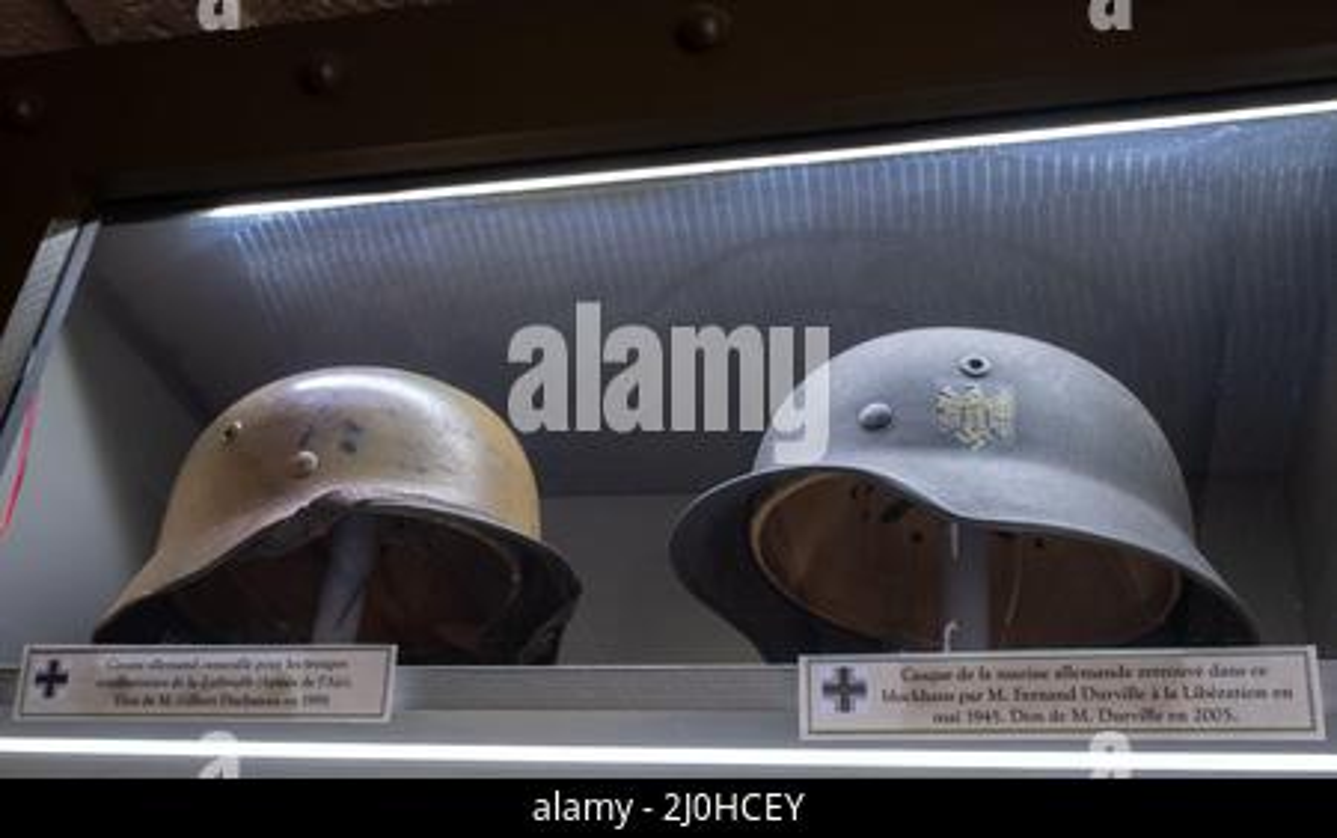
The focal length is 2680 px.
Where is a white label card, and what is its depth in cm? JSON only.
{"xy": [1068, 696], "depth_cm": 110.8}
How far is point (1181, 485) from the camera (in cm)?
136.0
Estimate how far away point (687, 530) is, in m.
1.44
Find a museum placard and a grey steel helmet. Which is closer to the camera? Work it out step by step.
Museum placard: pixel (209, 681), depth ≈ 118.5 cm
Grey steel helmet: pixel (958, 509), depth ≈ 130.9 cm
Depths: 118.5 < 130.9
Closer to the camera: museum placard
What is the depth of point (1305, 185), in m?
1.33
